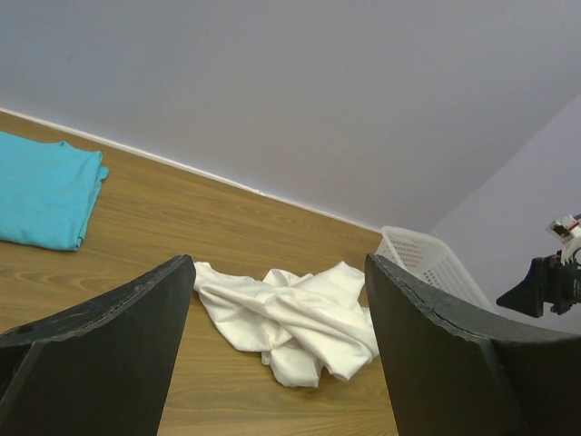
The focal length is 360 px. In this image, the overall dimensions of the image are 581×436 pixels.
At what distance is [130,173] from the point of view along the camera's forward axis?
0.641 meters

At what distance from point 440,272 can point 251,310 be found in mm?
648

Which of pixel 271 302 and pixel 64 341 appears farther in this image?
pixel 271 302

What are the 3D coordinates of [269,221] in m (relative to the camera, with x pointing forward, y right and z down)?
(0.768, -0.051, -0.005)

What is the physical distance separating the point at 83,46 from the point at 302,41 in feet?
1.185

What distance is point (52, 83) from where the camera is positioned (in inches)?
23.22

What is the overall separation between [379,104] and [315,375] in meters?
0.543

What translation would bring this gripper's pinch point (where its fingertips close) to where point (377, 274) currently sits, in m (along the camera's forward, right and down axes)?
(-0.019, 0.037, 0.003)

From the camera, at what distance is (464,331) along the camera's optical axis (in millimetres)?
70

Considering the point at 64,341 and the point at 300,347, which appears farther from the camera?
the point at 300,347

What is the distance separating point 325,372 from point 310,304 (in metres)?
0.124

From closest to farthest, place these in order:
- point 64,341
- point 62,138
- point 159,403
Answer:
point 64,341 < point 159,403 < point 62,138

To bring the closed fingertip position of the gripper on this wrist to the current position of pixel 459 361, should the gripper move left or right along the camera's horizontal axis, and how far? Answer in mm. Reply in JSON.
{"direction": "right", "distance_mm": 38}

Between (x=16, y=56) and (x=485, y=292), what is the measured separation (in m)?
1.077

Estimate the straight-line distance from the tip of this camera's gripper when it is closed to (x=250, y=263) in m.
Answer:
0.504

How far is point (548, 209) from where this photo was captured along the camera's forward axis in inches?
32.23

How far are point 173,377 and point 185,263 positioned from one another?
0.360 m

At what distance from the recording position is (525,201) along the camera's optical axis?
0.867m

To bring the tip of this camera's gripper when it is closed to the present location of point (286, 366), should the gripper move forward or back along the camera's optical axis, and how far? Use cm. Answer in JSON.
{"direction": "forward", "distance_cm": 35.4}

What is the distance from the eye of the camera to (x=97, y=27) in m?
0.549

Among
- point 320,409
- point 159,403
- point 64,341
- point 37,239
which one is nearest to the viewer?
point 64,341

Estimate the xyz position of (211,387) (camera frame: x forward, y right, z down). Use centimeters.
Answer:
(45.2, -10.5, 21.0)

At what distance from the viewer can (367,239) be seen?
0.942 meters

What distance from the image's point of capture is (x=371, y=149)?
0.821 m

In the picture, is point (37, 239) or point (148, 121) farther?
point (148, 121)

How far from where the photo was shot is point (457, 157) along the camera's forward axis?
88.9 centimetres

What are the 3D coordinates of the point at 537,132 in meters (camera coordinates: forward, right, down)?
(0.879, 0.613, -0.228)
